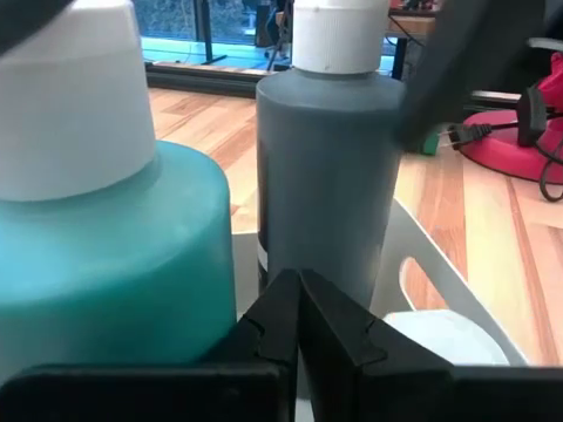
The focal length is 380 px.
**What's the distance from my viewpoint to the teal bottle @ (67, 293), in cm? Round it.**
5 centimeters

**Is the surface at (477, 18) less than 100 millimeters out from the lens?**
yep

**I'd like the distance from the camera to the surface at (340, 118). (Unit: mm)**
106 millimeters

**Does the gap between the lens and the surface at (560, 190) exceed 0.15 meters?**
yep

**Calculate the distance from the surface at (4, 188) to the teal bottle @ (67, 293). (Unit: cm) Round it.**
2 centimeters

